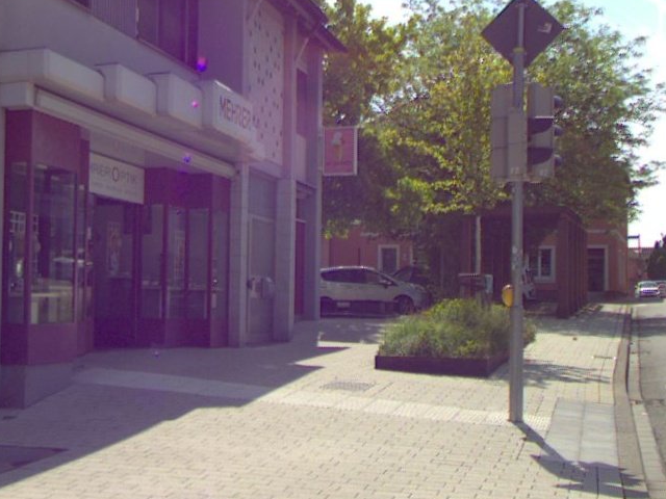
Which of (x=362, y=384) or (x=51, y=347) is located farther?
(x=362, y=384)

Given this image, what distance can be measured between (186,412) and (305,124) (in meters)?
9.45

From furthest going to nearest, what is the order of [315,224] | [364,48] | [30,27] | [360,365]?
1. [364,48]
2. [315,224]
3. [360,365]
4. [30,27]

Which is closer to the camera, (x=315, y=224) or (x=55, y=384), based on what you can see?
(x=55, y=384)

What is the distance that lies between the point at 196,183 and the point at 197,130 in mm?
1599

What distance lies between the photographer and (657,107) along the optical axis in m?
30.6

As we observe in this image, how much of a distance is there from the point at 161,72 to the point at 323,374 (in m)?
4.00

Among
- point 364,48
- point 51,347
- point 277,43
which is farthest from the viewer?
point 364,48

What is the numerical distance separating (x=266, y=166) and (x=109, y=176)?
3.47m

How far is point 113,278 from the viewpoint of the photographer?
14.9 m

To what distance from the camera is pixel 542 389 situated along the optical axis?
499 inches

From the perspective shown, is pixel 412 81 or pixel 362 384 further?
pixel 412 81

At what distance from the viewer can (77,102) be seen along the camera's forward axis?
35.1ft

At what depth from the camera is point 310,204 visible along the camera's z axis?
735 inches

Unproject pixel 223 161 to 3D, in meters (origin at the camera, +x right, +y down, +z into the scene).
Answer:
(-1.59, -1.21, 14.68)

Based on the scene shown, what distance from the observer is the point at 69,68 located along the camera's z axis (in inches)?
399

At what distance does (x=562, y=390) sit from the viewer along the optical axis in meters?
12.7

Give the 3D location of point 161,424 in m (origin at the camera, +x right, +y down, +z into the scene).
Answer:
(-1.56, 1.54, 9.28)

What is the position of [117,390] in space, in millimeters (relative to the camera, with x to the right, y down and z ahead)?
(-2312, 1449, 10810)

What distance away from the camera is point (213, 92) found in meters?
12.7

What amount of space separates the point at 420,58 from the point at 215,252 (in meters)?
12.8

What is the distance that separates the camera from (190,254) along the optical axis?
16.1 meters

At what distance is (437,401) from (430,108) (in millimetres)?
20797
